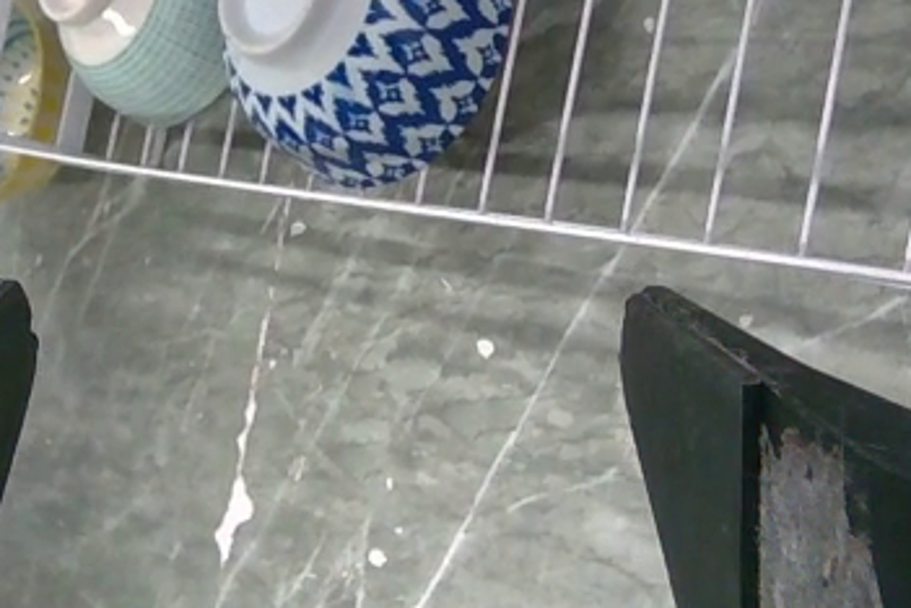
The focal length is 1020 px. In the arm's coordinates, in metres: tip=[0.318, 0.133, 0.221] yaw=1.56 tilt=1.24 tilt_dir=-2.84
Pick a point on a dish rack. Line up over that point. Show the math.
Dish rack: pixel (699, 126)
Spot straight below the gripper: (818, 361)
Offset right in the image ~ -0.030 m
Offset up in the image ~ 0.079 m
Image right, in the arm's axes = (cos(yaw), sin(yaw)) = (cos(1.56), sin(1.56)) = (0.011, 1.000)
Image up, in the arm's axes = (-sin(yaw), cos(yaw)) = (-1.000, 0.011)
Move = offset right * image right + offset up * image up = -0.030 * (0.011, 1.000) + 0.079 * (-1.000, 0.011) = (-0.079, -0.029) m
Goal = tip + move = (0.318, 0.133) + (-0.079, -0.029) = (0.239, 0.104) m
Distance to move = sqrt((-0.079)**2 + (-0.029)**2) = 0.084 m
Lined up to begin with (within 0.02 m)? 0.084 >= 0.02, so no
